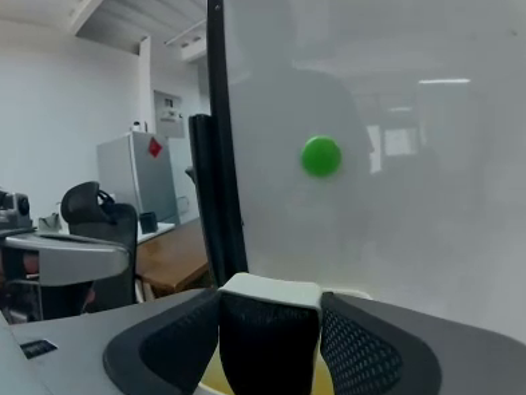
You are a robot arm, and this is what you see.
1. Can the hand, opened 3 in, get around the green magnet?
Yes.
